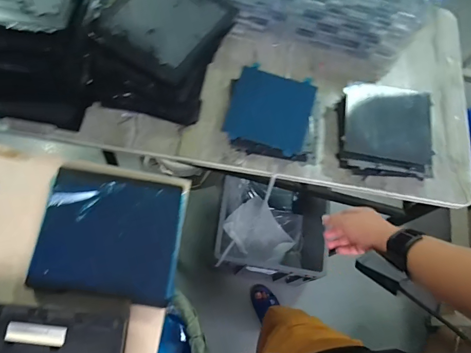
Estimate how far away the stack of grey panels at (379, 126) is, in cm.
76.7
